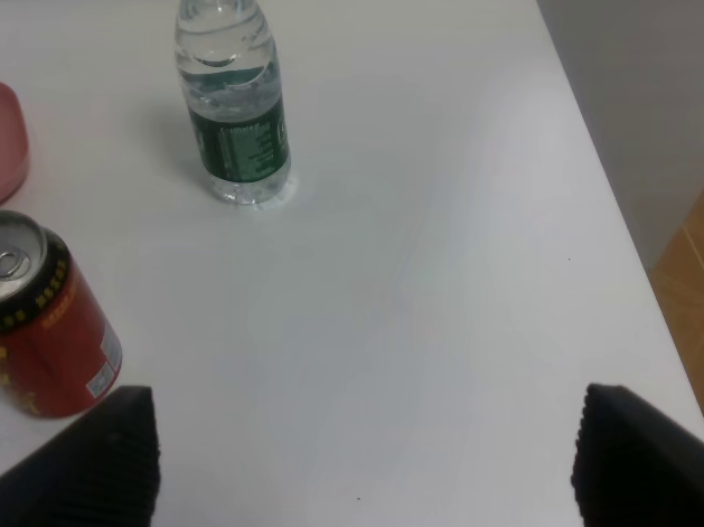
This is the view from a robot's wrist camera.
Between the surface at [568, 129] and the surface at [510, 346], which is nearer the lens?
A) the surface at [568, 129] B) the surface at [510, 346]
B)
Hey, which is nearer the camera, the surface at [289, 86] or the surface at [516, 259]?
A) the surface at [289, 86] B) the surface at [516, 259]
B)
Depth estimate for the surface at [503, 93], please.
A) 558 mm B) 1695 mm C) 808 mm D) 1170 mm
A)
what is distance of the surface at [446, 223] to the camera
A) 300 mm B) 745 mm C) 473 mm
C)
